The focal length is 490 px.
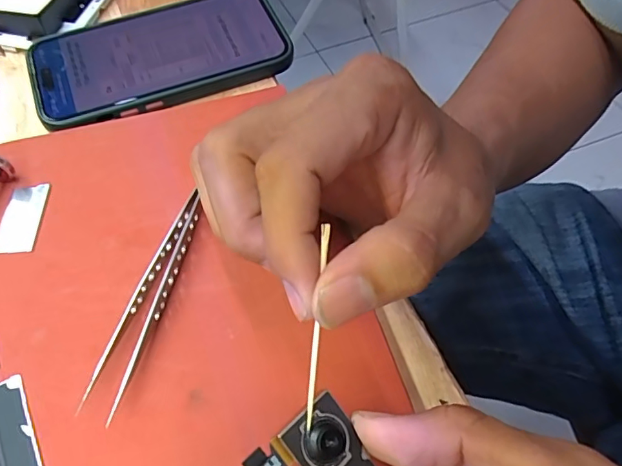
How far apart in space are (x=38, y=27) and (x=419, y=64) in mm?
1194

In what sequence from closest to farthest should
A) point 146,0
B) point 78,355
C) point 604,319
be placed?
point 78,355 → point 146,0 → point 604,319

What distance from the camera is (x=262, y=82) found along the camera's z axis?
28.8 cm

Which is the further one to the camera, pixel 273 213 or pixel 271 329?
pixel 271 329

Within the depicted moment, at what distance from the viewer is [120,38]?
0.28 meters

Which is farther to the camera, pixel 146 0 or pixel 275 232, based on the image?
pixel 146 0

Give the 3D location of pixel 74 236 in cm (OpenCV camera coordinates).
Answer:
(-11.1, 0.2, 21.6)

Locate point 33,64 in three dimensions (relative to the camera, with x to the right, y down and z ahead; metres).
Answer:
(-0.160, -0.097, 0.268)

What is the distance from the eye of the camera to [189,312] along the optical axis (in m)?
0.20

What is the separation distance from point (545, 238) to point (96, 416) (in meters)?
0.35

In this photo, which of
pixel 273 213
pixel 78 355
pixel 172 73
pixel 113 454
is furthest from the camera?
pixel 172 73

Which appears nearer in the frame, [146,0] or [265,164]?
[265,164]

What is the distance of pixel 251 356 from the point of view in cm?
18.8

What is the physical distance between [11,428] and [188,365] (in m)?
0.07

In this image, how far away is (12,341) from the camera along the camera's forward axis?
185 mm

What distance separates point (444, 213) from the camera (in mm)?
154

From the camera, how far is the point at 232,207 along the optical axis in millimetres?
153

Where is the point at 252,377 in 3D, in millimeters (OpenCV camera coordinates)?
(-23, 56, 183)

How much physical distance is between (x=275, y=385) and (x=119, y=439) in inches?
2.38

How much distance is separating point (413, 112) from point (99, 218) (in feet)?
0.49

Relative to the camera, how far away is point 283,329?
19.4 centimetres

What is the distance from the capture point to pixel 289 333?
0.634 ft

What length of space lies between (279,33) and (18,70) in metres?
0.16
